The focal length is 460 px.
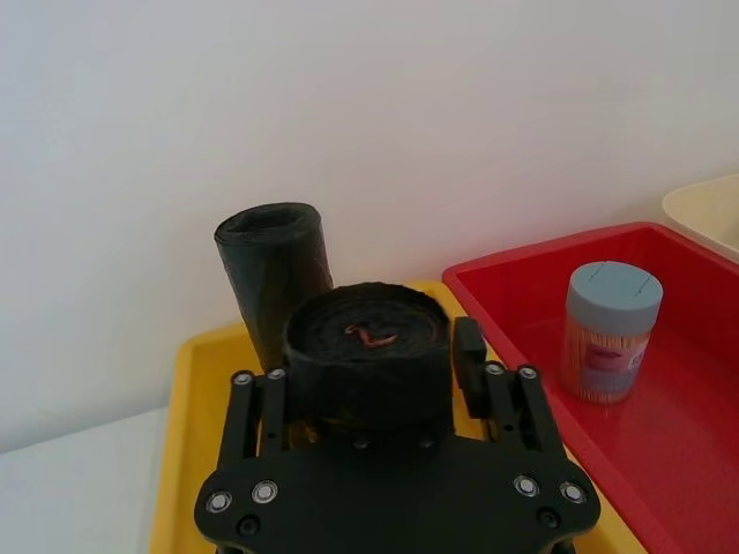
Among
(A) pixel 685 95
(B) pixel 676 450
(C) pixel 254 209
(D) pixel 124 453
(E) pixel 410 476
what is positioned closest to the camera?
(E) pixel 410 476

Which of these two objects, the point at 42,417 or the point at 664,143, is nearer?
the point at 42,417

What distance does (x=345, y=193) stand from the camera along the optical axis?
29.9 centimetres

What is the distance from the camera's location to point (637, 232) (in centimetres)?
35.4

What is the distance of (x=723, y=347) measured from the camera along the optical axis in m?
0.309

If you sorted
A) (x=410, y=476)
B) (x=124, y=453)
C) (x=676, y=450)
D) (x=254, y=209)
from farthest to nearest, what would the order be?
(x=124, y=453) > (x=676, y=450) > (x=254, y=209) > (x=410, y=476)

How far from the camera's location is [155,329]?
1.007 feet

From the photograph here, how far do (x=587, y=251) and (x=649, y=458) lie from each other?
0.154 metres

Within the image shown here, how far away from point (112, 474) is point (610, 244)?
392mm

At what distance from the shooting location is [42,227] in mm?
251

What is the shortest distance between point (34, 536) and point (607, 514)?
304mm

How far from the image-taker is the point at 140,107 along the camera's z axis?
0.237 meters

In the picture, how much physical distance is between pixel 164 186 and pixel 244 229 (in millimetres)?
89

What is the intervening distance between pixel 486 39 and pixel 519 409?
0.240m

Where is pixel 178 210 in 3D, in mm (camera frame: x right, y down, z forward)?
(-114, -41, 273)

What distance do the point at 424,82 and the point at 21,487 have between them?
0.364 meters

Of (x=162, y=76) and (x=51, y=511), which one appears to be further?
(x=51, y=511)

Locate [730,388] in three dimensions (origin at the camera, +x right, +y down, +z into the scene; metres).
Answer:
(0.238, 0.072, 0.296)

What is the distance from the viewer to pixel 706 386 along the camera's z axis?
300 mm

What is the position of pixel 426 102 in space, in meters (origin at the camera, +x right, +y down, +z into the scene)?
(0.037, -0.113, 0.289)

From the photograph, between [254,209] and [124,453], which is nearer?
[254,209]

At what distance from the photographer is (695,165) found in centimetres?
40.3

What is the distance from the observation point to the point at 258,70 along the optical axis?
0.818 feet
